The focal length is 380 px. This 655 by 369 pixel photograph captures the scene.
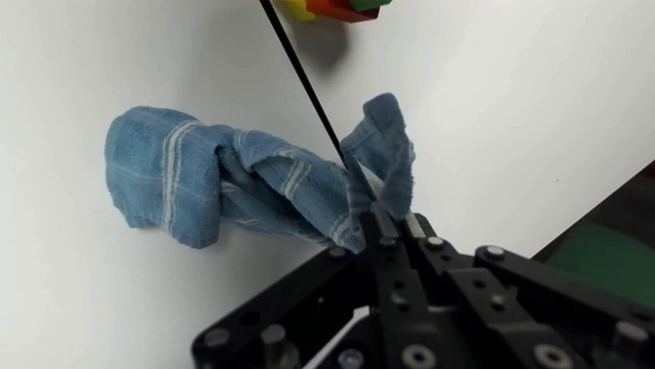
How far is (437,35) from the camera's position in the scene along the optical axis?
450mm

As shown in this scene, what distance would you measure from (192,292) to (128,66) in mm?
257

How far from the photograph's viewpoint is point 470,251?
24.13 inches

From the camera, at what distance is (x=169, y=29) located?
34.4 centimetres

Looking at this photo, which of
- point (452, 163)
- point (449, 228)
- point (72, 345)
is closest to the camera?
point (72, 345)

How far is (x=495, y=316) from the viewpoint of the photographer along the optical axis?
0.292 ft

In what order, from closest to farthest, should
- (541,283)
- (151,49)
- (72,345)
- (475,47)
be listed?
(541,283)
(151,49)
(72,345)
(475,47)

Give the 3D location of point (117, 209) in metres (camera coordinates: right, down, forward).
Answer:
(-0.214, 0.025, 0.381)

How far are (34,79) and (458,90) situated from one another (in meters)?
0.46

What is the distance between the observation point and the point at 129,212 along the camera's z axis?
339 millimetres

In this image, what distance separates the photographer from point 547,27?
51.6cm

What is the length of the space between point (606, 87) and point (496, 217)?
10.83 inches

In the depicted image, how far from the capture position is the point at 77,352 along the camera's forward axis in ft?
1.37

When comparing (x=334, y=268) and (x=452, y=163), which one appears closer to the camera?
(x=334, y=268)

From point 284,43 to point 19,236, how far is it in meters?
0.32

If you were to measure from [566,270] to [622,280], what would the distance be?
12.1 cm

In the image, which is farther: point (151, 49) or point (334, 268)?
point (151, 49)

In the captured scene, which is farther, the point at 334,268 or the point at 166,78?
the point at 166,78

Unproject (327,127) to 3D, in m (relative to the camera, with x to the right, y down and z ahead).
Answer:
(-0.001, -0.067, 0.433)

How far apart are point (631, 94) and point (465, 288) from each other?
2.449 ft

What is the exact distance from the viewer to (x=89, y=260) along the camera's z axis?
38.8 cm

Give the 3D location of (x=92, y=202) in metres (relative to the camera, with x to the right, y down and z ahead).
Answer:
(-0.233, 0.016, 0.371)

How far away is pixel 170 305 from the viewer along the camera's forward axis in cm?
43.9
